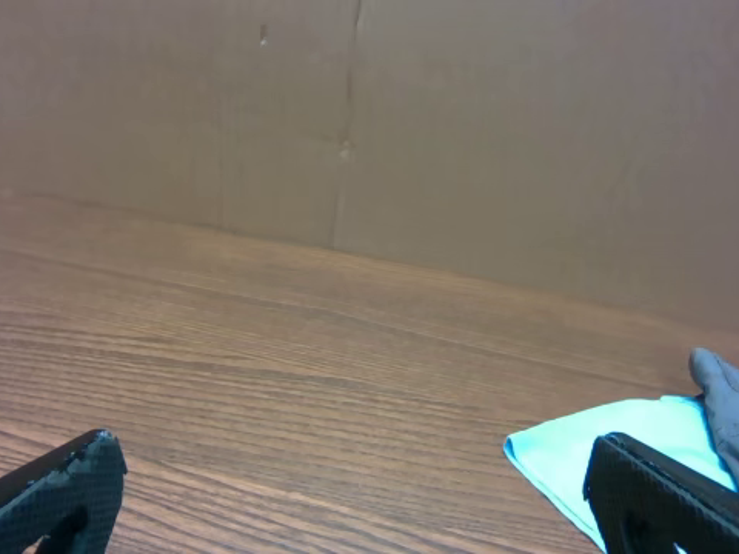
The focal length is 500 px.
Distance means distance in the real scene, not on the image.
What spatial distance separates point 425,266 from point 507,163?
15.7 centimetres

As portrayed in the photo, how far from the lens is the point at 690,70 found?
0.505 meters

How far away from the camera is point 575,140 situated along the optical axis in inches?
21.44

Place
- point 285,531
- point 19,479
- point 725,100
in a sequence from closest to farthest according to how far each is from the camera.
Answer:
1. point 19,479
2. point 285,531
3. point 725,100

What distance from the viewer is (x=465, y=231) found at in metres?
0.603

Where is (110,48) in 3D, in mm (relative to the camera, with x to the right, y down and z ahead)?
(-296, -261, 556)

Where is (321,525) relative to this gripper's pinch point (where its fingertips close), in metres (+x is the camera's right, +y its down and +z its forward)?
(-0.025, 0.109, 0.192)

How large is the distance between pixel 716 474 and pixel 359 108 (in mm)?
456

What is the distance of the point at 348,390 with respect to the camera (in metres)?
0.399

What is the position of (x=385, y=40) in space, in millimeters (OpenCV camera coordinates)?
(17, -248, 523)

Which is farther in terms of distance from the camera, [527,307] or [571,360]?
[527,307]

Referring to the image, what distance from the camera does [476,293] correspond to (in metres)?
0.593

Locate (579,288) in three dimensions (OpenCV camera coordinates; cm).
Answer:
(25.6, 1.4, 61.6)

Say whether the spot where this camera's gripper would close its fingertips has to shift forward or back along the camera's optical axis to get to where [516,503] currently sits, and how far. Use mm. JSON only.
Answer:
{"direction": "forward", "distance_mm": 229}

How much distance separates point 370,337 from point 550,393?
16.6cm

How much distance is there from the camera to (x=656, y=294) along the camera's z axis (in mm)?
608

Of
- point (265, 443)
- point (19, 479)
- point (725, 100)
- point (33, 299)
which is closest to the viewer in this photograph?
point (19, 479)

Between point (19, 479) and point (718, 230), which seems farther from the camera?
point (718, 230)

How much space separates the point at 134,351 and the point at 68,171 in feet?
1.207

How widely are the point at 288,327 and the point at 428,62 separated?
31.3cm

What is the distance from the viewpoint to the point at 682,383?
1.589 ft

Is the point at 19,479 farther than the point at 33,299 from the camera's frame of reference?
No

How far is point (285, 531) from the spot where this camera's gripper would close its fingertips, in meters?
0.219

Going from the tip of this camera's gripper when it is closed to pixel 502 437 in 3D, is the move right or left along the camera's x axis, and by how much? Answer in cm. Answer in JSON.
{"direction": "right", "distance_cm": 10.3}

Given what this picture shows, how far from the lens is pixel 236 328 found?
45.3 cm

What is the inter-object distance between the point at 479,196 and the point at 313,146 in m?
0.201

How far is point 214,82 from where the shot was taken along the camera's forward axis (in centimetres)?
55.9
